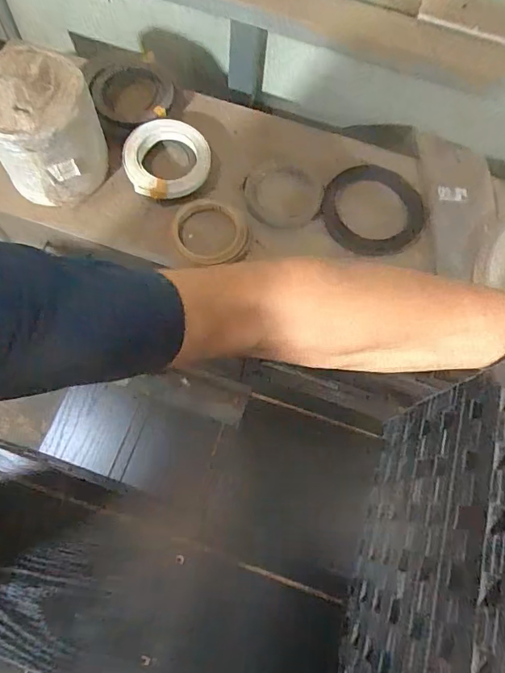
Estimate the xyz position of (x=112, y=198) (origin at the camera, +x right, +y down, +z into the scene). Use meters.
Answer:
(-0.260, -0.258, 0.861)

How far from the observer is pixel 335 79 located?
913mm

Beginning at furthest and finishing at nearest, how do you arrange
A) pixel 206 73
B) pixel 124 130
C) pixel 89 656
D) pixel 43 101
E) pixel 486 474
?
1. pixel 206 73
2. pixel 124 130
3. pixel 43 101
4. pixel 89 656
5. pixel 486 474

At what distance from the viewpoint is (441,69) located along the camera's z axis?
2.595ft

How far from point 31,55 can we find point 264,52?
1.396 ft

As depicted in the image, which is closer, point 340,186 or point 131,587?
point 131,587

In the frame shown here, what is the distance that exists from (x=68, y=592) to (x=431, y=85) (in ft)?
3.084

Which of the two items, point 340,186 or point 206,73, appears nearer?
point 340,186

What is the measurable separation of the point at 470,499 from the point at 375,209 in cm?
67.3

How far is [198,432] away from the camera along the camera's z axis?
1.009 metres

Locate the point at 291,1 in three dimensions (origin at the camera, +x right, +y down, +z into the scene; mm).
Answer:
(65, -561, 769)

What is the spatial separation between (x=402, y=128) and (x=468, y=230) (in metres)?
0.313

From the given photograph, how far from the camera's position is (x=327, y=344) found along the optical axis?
1.130 feet

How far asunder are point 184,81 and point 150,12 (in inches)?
7.41

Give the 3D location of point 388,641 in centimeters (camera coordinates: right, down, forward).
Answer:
(10.2, 22.8, 37.0)

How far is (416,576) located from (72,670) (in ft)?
1.142

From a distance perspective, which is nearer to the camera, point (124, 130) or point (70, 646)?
point (70, 646)

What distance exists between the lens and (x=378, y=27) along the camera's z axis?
0.782 metres

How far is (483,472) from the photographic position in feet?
1.025

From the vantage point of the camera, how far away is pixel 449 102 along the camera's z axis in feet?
2.825

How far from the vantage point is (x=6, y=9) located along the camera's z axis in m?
1.098

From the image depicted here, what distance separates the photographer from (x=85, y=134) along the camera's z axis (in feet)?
2.471

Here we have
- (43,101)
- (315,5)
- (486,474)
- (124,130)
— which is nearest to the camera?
(486,474)
